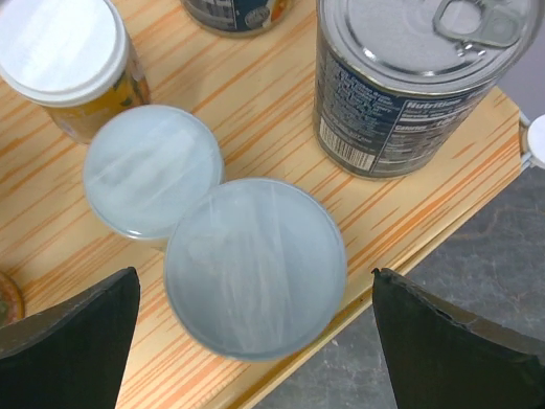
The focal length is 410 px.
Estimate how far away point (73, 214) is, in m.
0.259
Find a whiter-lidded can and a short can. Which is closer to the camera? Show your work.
Whiter-lidded can: pixel (61, 43), depth ≈ 20.2 cm
Short can: pixel (234, 9), depth ≈ 25.1 cm
Comparison: 20.2 < 25.1
Closer to the camera: whiter-lidded can
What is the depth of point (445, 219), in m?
0.246
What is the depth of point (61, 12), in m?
0.205
